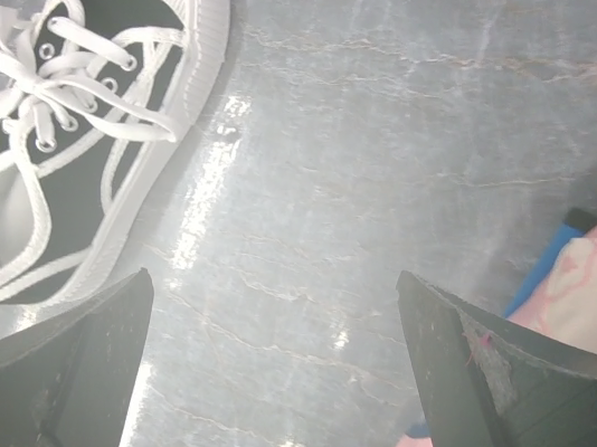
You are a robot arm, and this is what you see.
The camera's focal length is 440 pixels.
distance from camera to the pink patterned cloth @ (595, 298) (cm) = 16.9
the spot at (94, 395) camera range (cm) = 10.1
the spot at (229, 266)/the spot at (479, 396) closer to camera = spot at (479, 396)
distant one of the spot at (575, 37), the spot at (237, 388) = spot at (237, 388)
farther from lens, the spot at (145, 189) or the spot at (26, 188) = spot at (145, 189)
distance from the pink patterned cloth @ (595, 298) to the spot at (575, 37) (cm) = 13.6
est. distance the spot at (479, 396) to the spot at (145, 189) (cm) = 22.5
